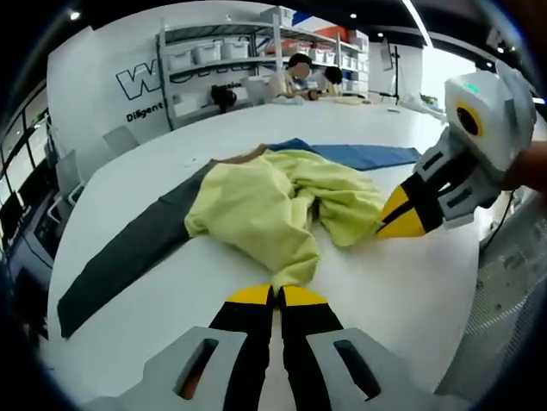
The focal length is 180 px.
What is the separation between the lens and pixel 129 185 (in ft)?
1.21

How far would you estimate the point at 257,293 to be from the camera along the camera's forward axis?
0.09 meters

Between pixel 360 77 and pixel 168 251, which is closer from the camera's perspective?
pixel 168 251

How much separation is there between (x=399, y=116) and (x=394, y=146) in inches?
26.36

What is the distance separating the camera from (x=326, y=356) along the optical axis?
4.3 centimetres

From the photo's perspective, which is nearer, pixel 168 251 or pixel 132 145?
pixel 168 251

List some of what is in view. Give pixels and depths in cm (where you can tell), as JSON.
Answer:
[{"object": "dark grey strip", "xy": [119, 257]}, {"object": "crumpled yellow garment", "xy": [278, 205], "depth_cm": 15.6}, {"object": "white table", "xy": [153, 317], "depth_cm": 13.1}, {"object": "blue cloth", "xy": [360, 155], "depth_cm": 36.4}]

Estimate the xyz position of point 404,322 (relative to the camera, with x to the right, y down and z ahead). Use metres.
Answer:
(0.118, 0.107, 0.108)

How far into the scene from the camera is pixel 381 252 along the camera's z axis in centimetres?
17.3

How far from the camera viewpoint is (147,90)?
1594mm

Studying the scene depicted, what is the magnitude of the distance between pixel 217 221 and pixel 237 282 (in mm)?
65

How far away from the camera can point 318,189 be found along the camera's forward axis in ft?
0.70

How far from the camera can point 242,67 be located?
225.4cm

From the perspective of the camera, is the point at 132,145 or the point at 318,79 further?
the point at 318,79

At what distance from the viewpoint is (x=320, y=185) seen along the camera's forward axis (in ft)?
0.71

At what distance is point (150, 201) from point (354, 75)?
4.97 meters

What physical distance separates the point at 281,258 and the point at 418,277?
0.500 ft

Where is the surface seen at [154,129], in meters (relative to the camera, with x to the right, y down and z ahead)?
(-1.611, -1.015, 1.934)
